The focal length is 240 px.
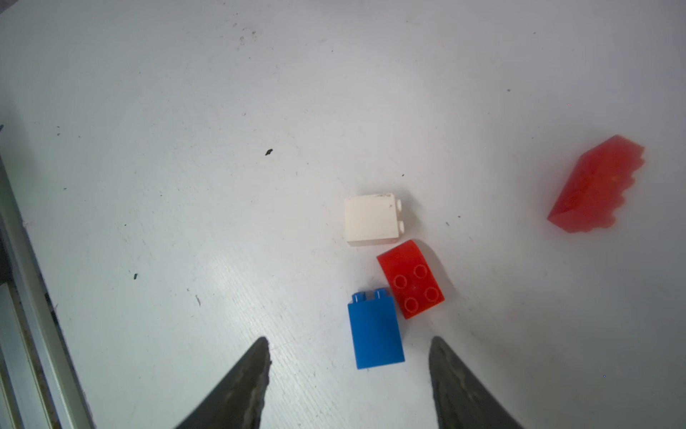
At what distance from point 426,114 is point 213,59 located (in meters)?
0.238

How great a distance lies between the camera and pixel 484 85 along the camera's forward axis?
0.225 metres

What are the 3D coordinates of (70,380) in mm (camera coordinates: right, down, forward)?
(-232, 132, 204)

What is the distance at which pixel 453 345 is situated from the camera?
179mm

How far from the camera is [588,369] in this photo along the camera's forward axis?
0.550 feet

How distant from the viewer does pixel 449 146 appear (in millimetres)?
214

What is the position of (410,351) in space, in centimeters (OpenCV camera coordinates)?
(5.0, 9.7, 18.1)

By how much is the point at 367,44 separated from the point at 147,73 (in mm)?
251

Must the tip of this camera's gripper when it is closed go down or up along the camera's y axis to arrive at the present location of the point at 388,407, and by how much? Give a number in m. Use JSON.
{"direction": "down", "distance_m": 0.081}

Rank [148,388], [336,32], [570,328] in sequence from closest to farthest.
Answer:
[570,328]
[148,388]
[336,32]

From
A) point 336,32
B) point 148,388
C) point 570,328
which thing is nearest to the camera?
point 570,328

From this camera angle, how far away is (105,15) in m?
0.304

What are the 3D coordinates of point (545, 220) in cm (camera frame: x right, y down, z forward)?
(16.1, 0.5, 19.3)

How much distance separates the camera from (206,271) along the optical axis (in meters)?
0.212

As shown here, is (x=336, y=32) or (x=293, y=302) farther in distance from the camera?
(x=336, y=32)

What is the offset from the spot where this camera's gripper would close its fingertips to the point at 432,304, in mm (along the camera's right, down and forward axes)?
(63, 10, 77)

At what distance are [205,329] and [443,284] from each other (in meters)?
0.199

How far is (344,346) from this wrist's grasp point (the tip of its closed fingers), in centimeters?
10.2

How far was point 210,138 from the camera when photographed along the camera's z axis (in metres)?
0.243

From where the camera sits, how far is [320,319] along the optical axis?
19.3 cm

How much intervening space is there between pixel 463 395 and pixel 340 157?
186 millimetres

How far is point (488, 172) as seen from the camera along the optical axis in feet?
0.675

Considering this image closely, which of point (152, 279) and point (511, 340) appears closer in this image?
point (511, 340)

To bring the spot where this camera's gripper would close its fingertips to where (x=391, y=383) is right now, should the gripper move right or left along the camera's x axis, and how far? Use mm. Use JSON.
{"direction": "right", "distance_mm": 34}

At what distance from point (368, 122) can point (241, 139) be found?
126mm

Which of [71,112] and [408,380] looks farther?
[71,112]

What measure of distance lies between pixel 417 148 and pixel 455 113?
4.8 cm
